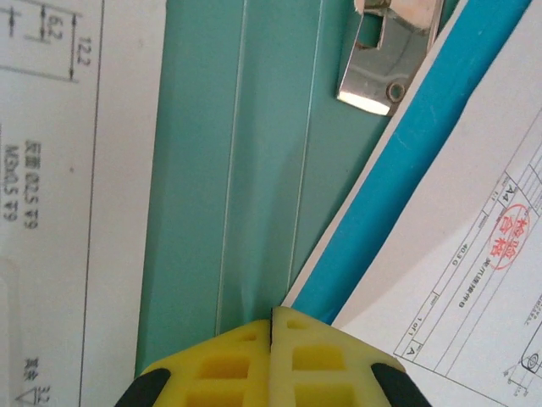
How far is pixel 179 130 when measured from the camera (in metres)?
0.076

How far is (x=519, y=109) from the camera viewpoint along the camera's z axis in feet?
0.373

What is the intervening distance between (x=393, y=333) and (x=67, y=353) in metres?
0.095

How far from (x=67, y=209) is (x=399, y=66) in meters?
0.092

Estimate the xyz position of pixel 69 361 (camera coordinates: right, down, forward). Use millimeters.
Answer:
(-46, 36, 76)

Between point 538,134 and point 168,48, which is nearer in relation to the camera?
point 168,48

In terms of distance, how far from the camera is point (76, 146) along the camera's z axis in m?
0.069

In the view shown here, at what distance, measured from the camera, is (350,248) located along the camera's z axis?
99 mm

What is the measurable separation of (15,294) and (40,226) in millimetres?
16

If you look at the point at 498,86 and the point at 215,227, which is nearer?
the point at 215,227

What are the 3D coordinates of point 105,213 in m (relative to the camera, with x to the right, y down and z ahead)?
(-0.036, 0.002, 0.073)

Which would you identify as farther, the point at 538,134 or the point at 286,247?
the point at 538,134

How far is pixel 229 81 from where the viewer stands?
78 mm

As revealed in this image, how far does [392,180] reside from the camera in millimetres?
100

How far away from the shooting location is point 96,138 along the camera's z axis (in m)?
0.070

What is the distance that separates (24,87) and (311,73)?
0.063 m

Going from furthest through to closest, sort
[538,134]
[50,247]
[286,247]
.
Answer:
[538,134]
[286,247]
[50,247]

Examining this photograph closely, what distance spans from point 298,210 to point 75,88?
0.059m

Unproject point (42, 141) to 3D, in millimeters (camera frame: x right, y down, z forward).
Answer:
(-45, -13, 67)

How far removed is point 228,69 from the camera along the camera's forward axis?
3.04 inches

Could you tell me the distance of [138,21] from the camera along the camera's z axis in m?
0.068

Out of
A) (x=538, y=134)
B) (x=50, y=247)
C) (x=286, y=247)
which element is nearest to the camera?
(x=50, y=247)

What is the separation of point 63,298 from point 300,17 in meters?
0.086
